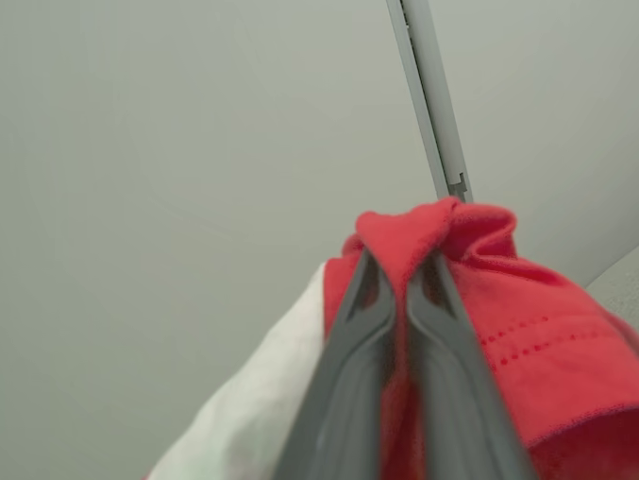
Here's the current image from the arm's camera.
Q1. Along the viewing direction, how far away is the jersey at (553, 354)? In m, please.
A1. ~0.070 m.

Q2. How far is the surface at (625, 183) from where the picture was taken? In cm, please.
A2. ~99.5 cm.

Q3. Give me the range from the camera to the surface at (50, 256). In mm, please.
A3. ~544 mm.

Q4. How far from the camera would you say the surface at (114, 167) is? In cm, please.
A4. ~55.6 cm.

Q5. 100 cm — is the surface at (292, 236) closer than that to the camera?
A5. Yep.

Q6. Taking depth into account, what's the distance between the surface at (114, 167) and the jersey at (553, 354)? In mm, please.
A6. ~560 mm.

